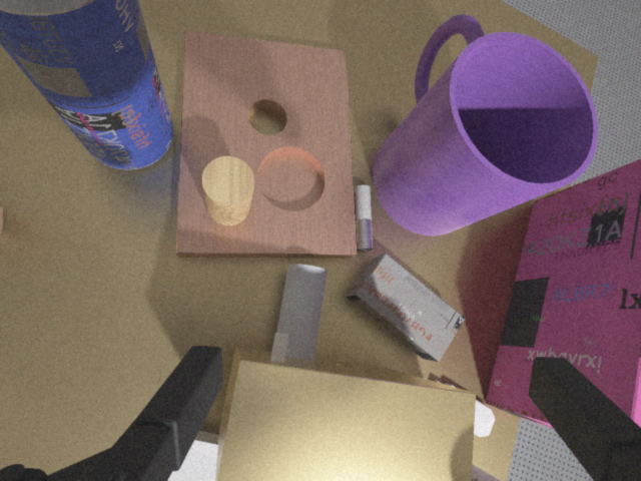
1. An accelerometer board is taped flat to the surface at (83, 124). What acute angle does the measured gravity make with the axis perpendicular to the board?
90°.
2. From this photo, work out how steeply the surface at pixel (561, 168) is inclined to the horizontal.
89°.
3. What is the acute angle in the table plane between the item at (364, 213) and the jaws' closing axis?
87°.
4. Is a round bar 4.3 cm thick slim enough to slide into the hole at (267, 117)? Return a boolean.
False
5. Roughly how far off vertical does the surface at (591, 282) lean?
0°.
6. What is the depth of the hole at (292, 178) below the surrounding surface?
1.0 cm.
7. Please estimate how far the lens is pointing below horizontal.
72°.
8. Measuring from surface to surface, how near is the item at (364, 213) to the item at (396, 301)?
0.5 cm.
